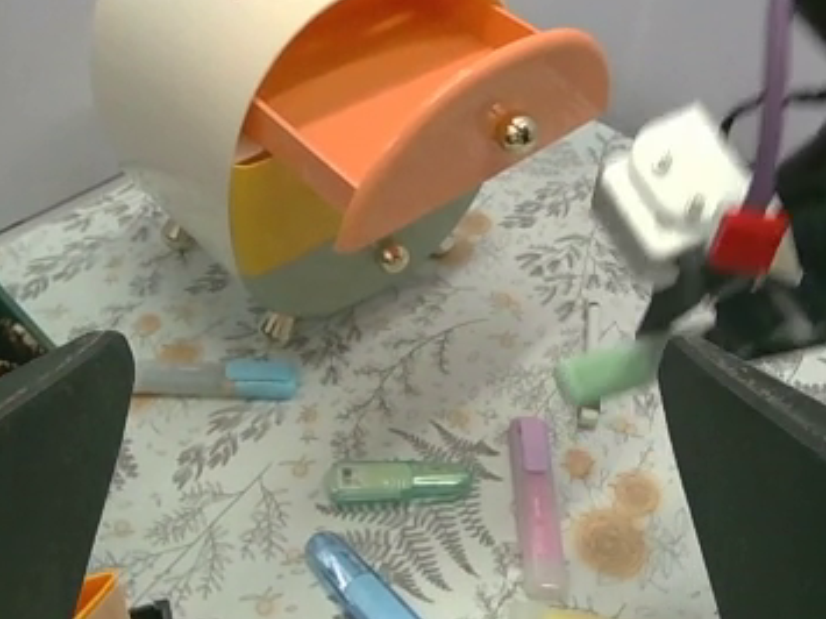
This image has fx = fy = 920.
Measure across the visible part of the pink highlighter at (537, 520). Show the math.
Physical size ≈ 11.5 cm
Edges: (525, 416), (548, 601)
Size in pixels = √((548 - 525)² + (601 - 416)²) = 186 px
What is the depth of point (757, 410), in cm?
11.2
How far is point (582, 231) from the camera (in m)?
0.74
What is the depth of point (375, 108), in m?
0.53
